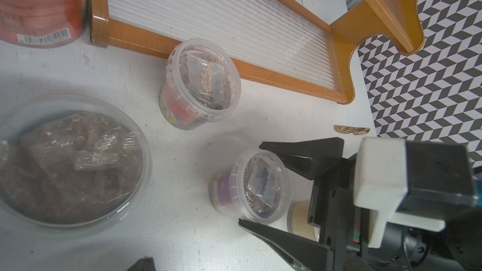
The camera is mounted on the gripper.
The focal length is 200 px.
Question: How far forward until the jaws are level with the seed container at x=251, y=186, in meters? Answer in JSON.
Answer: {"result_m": 0.090}

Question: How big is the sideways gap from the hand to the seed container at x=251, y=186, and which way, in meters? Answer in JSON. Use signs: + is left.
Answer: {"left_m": -0.014}

